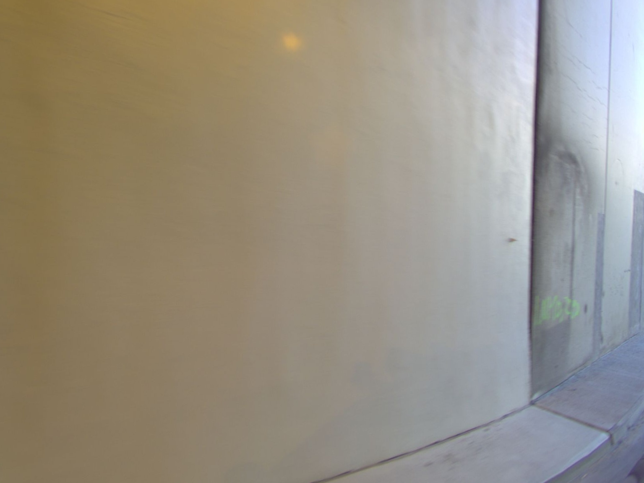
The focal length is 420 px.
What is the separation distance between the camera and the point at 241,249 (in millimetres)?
2157

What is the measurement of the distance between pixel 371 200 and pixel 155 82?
4.25 ft

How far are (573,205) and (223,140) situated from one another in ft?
11.5

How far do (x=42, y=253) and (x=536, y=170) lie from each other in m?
3.47

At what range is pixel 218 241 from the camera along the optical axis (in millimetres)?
2087

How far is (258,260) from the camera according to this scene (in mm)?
2170

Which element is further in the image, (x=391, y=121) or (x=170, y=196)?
(x=391, y=121)

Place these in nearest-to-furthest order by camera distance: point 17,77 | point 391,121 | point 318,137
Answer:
point 17,77
point 318,137
point 391,121

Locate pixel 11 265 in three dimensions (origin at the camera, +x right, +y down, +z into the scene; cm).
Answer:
(-128, 9, 175)

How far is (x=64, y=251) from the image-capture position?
1824 millimetres

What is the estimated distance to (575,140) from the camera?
402 cm

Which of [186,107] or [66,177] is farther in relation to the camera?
[186,107]

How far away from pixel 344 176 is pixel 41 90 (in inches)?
58.4

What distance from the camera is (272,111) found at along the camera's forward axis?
84.3 inches

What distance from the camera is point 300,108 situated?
2229 millimetres

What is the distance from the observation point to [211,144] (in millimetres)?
2034

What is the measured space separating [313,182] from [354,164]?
305 millimetres

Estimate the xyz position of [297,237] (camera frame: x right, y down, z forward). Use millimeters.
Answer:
(-132, -20, 2280)

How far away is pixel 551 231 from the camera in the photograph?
3.65 m

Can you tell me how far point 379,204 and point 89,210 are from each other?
1536 millimetres

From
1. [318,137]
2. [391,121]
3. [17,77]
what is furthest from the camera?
[391,121]

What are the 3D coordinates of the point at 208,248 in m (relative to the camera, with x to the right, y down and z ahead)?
(-0.56, 0.03, 2.08)

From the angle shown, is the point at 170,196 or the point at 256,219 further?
the point at 256,219
